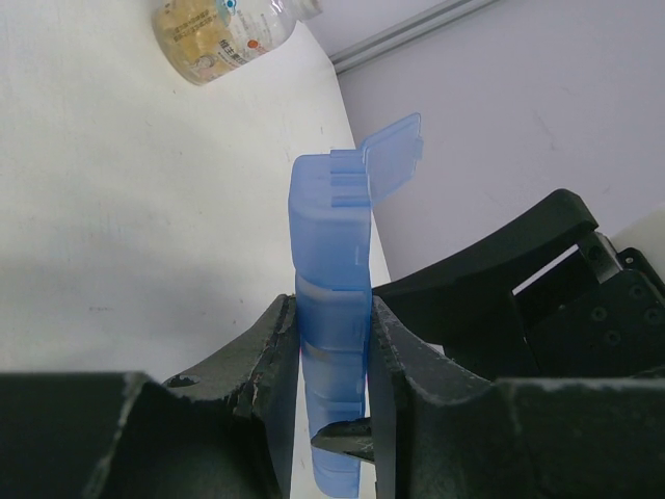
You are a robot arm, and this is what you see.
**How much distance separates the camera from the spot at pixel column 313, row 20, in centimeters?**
64.2 cm

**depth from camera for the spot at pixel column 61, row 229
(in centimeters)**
15.0 cm

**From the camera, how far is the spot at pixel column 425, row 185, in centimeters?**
66.9 cm

